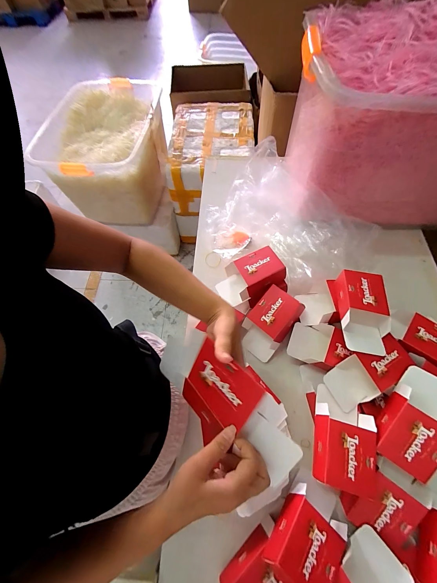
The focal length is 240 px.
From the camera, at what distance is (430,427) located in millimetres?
388

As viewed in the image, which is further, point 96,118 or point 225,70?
point 225,70

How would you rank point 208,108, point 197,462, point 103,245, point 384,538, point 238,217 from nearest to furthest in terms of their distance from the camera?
1. point 197,462
2. point 103,245
3. point 384,538
4. point 238,217
5. point 208,108

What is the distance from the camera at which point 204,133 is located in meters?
1.165

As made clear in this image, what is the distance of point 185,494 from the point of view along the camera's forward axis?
246 mm

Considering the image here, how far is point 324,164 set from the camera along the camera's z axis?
56.4 centimetres

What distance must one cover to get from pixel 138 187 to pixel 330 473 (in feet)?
4.189

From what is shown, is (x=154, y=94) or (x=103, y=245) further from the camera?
(x=154, y=94)

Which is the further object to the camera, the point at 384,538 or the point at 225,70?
the point at 225,70

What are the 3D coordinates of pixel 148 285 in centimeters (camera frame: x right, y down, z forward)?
(-11.2, -0.9, 38.3)

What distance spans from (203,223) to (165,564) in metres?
0.787

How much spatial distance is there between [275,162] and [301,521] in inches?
30.68

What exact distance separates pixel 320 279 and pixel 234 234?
28.0cm

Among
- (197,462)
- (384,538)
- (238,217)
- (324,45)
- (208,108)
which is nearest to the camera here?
(197,462)

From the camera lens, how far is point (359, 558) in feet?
1.278

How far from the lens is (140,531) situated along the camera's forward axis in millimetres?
239

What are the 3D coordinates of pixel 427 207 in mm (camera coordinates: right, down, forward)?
(549, -221, 625)

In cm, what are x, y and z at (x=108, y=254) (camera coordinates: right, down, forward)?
(-15.9, -5.4, 34.5)

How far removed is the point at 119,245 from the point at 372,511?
0.601 metres

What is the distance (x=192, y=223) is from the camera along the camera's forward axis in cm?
133.7

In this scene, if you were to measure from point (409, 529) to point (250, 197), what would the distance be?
0.783 metres

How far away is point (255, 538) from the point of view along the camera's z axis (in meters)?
0.417

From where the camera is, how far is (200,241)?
0.748 metres
